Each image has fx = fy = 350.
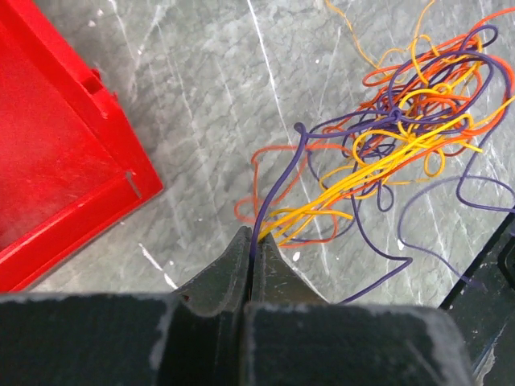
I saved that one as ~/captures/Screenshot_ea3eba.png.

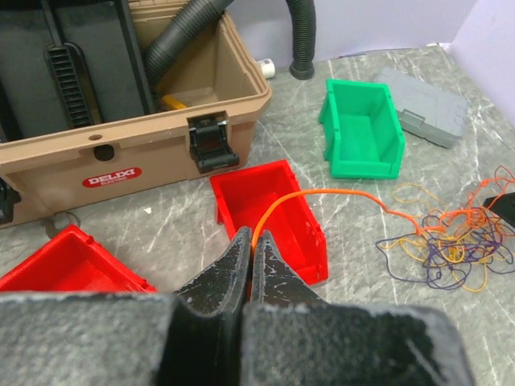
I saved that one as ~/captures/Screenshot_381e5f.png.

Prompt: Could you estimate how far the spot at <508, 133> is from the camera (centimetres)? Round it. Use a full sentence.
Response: The spot at <508, 133> sits 72 cm from the camera.

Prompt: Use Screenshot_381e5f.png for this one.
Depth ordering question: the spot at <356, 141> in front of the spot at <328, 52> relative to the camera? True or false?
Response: True

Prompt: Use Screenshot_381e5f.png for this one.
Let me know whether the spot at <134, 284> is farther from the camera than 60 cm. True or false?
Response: False

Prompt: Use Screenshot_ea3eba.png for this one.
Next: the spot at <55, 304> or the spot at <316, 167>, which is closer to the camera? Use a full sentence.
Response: Weighing the spot at <55, 304> against the spot at <316, 167> for camera distance, the nearer is the spot at <55, 304>.

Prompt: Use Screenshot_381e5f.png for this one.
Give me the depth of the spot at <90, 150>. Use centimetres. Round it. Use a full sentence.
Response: The camera sees the spot at <90, 150> at a depth of 42 cm.

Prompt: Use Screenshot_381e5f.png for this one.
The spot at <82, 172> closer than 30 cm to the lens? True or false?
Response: False

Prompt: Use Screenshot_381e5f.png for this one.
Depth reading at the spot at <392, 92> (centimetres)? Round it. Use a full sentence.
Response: The distance from the camera to the spot at <392, 92> comes out to 68 cm.

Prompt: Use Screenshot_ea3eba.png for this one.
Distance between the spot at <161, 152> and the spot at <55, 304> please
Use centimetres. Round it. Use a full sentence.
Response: Between the spot at <161, 152> and the spot at <55, 304>, the distance is 23 cm.

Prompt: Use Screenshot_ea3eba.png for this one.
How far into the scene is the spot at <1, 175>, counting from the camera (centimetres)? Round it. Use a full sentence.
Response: From the look of it, the spot at <1, 175> is 22 cm from the camera.

